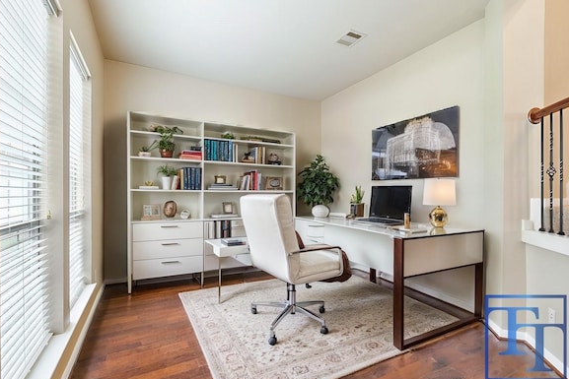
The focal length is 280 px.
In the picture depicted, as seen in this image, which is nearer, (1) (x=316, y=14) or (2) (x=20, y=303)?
(2) (x=20, y=303)

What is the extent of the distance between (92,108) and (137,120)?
0.82m

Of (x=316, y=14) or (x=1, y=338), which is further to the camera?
(x=316, y=14)

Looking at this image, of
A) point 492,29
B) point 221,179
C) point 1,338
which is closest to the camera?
point 1,338

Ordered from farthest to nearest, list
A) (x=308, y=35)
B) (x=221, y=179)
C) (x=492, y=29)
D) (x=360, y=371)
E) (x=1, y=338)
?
(x=221, y=179) → (x=308, y=35) → (x=492, y=29) → (x=360, y=371) → (x=1, y=338)

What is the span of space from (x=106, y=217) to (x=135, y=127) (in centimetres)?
111

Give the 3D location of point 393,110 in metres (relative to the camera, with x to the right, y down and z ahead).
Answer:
(1.26, -0.91, 3.27)

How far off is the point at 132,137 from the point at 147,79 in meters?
0.74

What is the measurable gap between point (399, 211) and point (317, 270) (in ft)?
3.90

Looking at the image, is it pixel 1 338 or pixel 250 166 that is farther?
pixel 250 166

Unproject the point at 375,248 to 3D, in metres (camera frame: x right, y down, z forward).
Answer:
(0.79, 0.52, 2.45)

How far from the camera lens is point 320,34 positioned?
2.67 m

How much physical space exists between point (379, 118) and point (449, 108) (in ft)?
2.86

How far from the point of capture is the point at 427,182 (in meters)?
2.41

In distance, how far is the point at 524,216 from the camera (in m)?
2.12

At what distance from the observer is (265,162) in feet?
12.6

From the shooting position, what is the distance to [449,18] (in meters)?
2.45

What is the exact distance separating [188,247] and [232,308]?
0.99 m

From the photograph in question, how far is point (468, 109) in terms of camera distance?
8.35ft

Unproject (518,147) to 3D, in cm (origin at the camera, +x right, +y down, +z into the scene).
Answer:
(174, -31, 212)

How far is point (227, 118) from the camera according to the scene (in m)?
3.80

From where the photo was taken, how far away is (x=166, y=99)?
343cm

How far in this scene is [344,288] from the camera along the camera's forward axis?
120 inches
